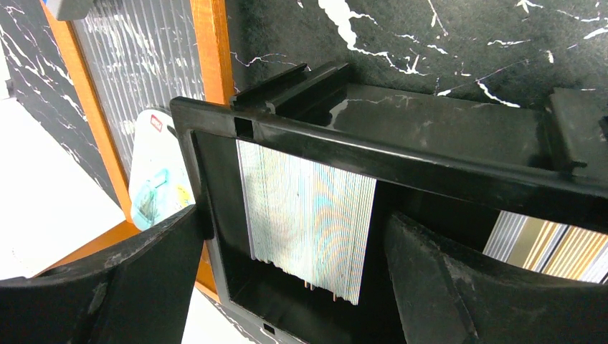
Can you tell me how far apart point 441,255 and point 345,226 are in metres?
0.042

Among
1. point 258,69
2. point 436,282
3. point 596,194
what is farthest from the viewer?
point 258,69

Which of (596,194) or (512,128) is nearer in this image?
(596,194)

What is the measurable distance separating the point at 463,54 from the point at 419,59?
0.69 inches

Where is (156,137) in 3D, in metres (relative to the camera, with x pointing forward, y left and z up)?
(0.246, 0.113, 0.030)

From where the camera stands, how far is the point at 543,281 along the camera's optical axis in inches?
2.38

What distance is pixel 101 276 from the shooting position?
0.068 meters

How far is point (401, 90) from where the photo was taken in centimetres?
13.9

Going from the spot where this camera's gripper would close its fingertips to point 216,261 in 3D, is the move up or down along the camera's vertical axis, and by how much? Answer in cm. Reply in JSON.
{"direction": "down", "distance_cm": 2.6}

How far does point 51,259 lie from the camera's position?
0.393m

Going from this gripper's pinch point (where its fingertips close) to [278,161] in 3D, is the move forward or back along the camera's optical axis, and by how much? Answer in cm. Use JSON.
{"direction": "back", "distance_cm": 2.9}

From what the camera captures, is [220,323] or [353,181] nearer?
[353,181]

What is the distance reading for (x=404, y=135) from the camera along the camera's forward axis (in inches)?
4.08

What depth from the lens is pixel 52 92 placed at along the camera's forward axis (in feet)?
1.196

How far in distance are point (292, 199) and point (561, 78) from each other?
4.36 inches

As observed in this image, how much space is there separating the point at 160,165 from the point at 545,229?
257mm

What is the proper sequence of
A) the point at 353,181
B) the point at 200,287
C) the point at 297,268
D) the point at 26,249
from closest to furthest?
the point at 353,181, the point at 297,268, the point at 200,287, the point at 26,249

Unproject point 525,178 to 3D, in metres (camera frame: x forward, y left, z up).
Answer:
(0.073, -0.054, -0.001)

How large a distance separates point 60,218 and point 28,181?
2.67 inches

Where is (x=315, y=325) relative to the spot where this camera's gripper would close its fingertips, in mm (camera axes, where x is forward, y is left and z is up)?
(5, -11, -58)

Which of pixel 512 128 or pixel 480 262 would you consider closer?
pixel 480 262

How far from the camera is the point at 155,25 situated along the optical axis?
0.679ft

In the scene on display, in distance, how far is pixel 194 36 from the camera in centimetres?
19.4

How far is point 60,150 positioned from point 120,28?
30.7 centimetres

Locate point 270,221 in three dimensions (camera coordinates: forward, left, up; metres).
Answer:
(0.140, 0.013, -0.021)

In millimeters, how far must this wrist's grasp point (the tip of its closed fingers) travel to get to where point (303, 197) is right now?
27

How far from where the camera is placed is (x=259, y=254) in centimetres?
15.7
